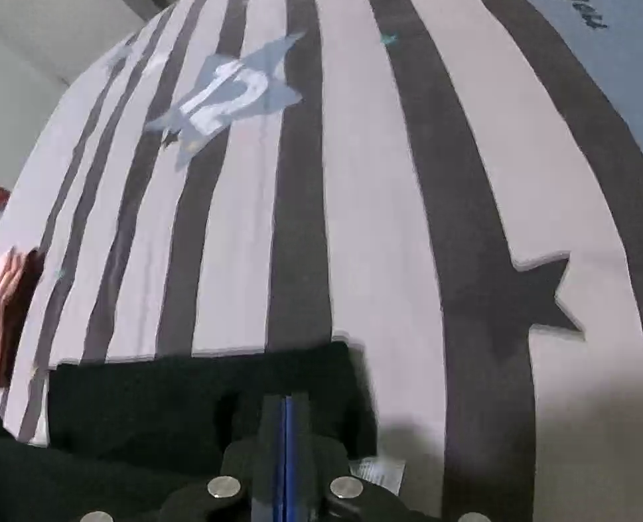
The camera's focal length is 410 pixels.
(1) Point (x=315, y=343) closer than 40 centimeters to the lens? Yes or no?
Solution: yes
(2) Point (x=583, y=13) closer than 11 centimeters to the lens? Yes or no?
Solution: no
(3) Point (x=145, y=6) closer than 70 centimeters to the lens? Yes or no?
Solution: no
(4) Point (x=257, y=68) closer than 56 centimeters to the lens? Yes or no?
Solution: yes
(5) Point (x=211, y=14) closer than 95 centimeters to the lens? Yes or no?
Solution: yes
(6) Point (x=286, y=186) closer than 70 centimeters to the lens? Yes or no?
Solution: yes
